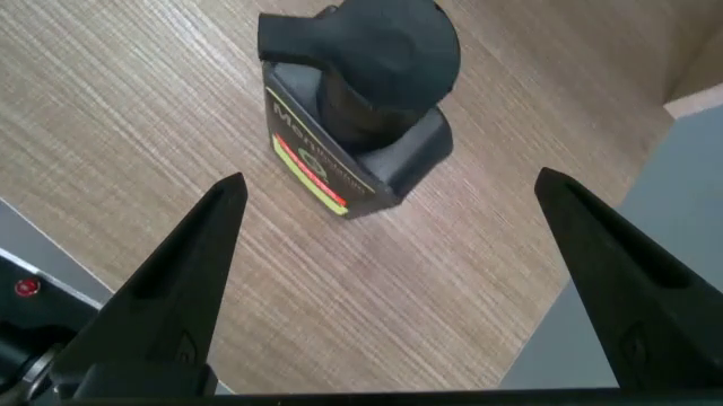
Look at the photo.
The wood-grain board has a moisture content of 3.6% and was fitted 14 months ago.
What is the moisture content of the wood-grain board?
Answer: 3.6%
From where this photo was taken, how far away is point column 507, row 351?
Answer: 8.9 in.
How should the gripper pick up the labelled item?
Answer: Move the open fingers to either side of its body, then close them gently.
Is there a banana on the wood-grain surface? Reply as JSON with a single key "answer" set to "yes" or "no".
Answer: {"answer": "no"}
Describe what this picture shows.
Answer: A black object with a printed label is on a wood-grain surface, seen from above between two dark gripper fingers.
